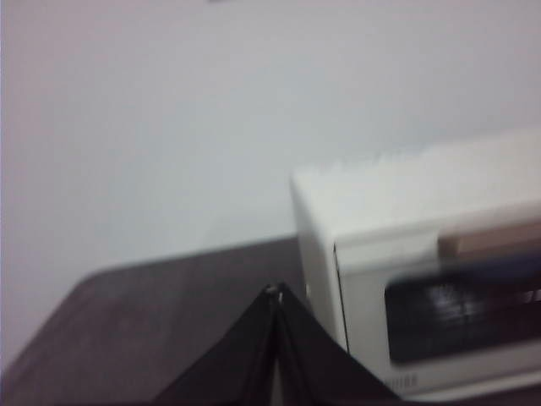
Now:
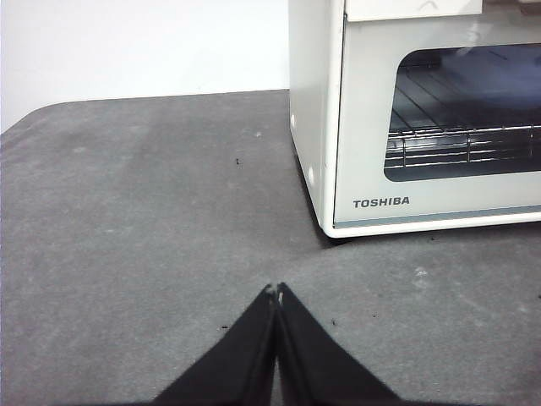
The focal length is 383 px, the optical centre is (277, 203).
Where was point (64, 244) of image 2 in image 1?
out of view
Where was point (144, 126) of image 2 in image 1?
[178, 291]
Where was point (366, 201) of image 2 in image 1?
hidden
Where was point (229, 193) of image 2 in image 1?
hidden
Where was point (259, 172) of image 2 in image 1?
hidden
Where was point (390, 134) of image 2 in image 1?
[386, 338]
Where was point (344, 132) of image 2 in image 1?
[350, 341]
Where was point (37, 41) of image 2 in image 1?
[86, 222]
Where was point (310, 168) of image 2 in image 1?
hidden
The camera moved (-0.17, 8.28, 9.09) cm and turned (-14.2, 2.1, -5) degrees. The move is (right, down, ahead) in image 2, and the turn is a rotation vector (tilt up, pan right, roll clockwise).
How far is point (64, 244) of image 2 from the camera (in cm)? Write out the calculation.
Match in image 1: out of view, so can't triangulate
Estimated depth ≈ 33.7 cm
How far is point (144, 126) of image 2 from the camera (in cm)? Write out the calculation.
Match in image 1: (178, 291)
Lens distortion: small
Corrected for the turn = (178, 291) rotated by (14.2, -2.1, 5) degrees = (162, 186)
Shift in y = 186 - 126 = 60 px
Pixels from centre = 186 - 203 = -17 px
Depth = (focal length × move down - pixels from centre × move ahead) / shift = (383 × 8.28 - (-17) × 9.09) / 60 = (3171.24 - (-154.53)) / 60 = 3325.77 / 60 = 55.4 cm
